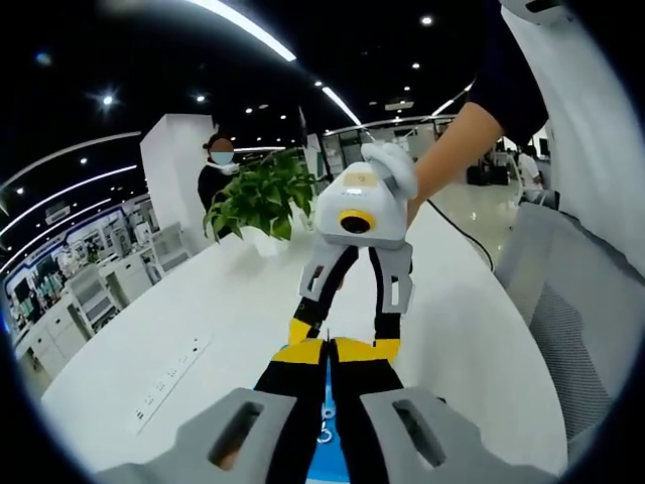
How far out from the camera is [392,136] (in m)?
5.186

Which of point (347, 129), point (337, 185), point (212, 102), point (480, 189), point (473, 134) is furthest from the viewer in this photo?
point (347, 129)

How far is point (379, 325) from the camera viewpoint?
16.6 cm

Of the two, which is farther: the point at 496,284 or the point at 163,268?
the point at 163,268

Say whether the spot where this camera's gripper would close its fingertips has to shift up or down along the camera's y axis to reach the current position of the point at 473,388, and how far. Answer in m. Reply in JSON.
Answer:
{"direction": "down", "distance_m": 0.115}

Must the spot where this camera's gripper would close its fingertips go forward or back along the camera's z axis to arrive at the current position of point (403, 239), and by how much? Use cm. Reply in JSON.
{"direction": "forward", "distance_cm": 5.9}

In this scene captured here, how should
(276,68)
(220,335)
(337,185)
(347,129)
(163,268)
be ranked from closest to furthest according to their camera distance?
(337,185) < (220,335) < (163,268) < (276,68) < (347,129)

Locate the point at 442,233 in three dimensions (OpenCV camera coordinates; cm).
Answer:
(35.5, -2.9, 58.5)

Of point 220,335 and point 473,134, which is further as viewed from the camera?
point 220,335

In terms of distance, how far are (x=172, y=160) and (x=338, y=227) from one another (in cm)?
323.2

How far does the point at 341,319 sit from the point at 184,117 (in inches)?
145.97

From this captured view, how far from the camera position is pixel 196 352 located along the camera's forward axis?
32.0 cm

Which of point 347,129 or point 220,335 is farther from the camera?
point 347,129

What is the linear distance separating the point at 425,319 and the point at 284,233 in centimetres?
46.8

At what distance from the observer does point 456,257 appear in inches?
17.51

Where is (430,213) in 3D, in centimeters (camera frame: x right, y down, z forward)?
(41.7, -11.9, 78.0)

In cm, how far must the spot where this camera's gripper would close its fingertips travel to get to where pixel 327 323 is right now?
25.7

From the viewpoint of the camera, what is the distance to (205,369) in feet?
0.915

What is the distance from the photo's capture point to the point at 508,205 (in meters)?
2.939

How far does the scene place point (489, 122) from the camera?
191 millimetres

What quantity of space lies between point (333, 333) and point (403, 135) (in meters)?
6.096

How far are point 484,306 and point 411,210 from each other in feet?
0.751

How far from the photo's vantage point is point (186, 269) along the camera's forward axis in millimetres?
804

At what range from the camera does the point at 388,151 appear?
5.89 inches

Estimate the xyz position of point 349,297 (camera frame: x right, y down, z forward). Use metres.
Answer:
(0.044, 0.109, 0.413)

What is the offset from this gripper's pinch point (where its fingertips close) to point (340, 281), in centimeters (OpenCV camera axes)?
(0.9, -2.1, 9.0)

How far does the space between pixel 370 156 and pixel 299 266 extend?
18.61 inches
